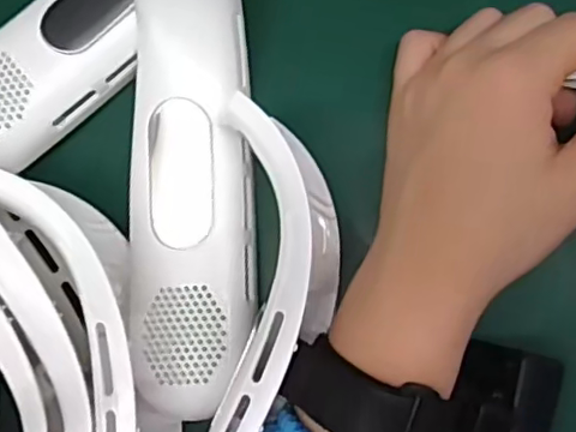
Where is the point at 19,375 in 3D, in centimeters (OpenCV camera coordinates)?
(-9.7, 5.9, 27.2)

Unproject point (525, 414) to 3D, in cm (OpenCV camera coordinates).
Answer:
(8.7, 7.3, 24.2)

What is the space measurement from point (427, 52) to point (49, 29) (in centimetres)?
15.7

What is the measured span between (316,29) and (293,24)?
10 mm

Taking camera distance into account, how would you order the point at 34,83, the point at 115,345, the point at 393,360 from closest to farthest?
the point at 393,360
the point at 115,345
the point at 34,83

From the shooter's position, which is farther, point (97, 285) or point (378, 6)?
point (378, 6)

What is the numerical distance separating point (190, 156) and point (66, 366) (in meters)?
0.09

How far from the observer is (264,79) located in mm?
311

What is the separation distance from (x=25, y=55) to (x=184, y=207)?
92 millimetres

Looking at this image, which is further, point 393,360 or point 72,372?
point 72,372

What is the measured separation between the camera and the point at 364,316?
241 millimetres

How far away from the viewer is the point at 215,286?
28.3 cm

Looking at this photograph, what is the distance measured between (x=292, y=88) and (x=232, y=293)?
0.10 metres

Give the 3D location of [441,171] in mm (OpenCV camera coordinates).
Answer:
(53, -15, 229)

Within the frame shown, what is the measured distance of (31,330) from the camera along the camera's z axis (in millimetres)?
270

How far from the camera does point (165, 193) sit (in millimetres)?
285

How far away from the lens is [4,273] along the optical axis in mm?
272

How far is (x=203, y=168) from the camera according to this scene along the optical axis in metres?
0.28

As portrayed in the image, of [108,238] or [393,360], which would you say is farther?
[108,238]

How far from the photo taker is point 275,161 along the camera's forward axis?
0.25 metres

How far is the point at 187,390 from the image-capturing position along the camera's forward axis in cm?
27.6

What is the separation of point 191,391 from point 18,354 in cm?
6.4

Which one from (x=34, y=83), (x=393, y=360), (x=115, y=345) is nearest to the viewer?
(x=393, y=360)
